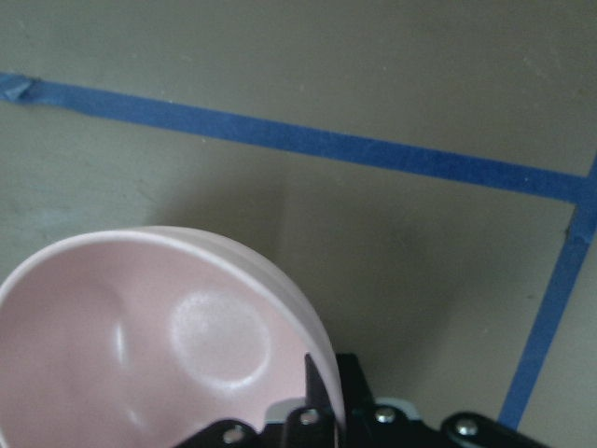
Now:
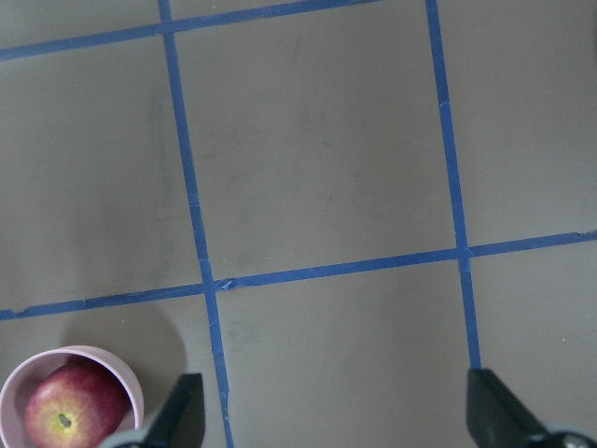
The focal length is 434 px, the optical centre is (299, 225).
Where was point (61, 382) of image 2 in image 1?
out of view
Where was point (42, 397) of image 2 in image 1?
out of view
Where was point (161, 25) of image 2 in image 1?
out of view
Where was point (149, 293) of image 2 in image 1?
out of view
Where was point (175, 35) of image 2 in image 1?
out of view
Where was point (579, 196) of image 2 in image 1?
out of view
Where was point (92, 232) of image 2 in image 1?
out of view
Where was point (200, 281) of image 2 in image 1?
out of view
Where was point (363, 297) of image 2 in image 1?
[329, 220]
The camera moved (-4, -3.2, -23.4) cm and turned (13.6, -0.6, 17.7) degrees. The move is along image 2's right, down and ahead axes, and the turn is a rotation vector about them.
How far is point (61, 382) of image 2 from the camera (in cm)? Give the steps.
In image 1: out of view, so can't triangulate
Estimated depth ≈ 35.6 cm
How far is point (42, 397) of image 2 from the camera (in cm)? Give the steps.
In image 1: out of view, so can't triangulate
Estimated depth ≈ 35.1 cm
